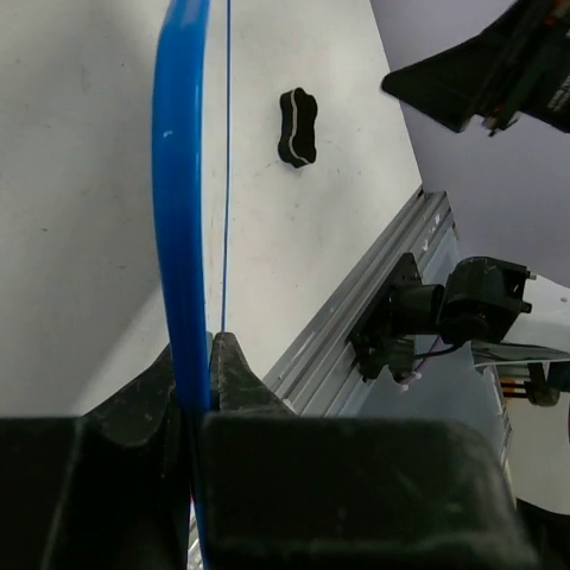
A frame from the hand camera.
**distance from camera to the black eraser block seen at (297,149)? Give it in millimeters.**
446 millimeters

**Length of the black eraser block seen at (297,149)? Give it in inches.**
3.0 inches

